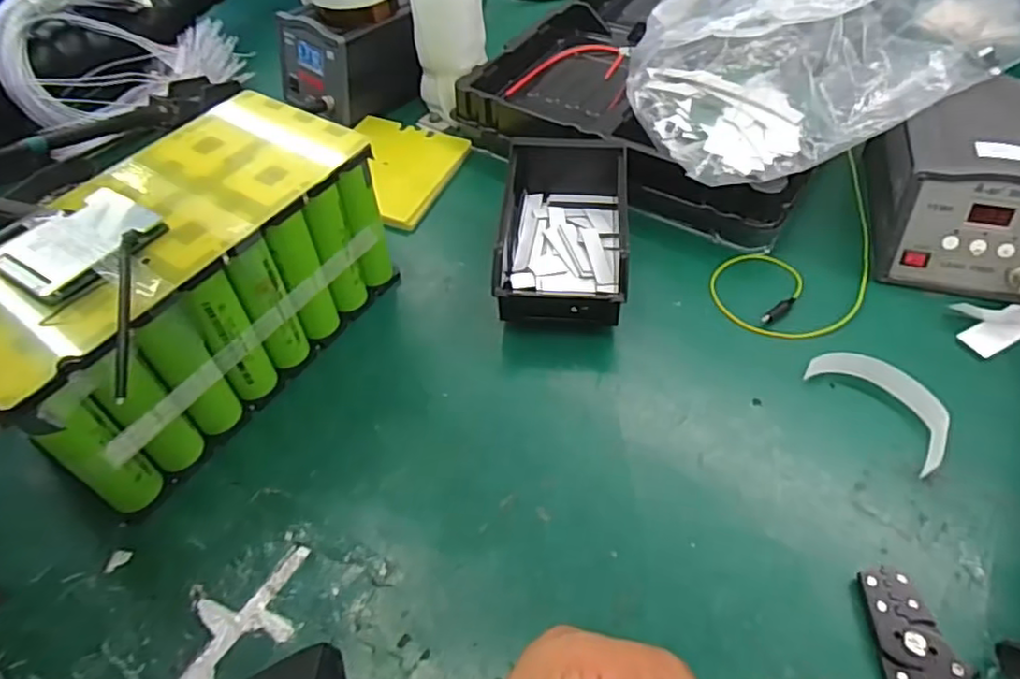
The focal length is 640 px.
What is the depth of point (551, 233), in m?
0.526
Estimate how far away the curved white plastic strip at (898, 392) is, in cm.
45.8
